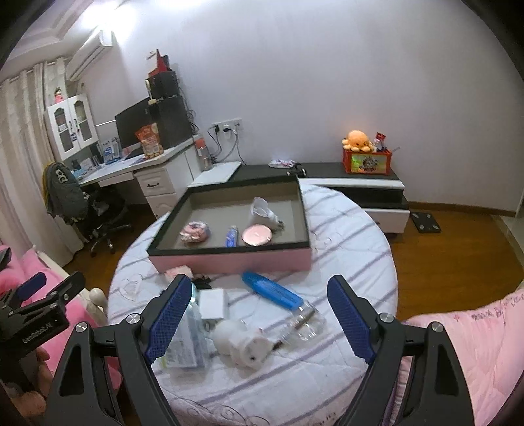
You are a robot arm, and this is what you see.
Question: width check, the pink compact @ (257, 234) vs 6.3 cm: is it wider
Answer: no

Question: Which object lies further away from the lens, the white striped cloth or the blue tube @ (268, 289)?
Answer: blue tube

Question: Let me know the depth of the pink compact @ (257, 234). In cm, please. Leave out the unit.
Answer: 30.8

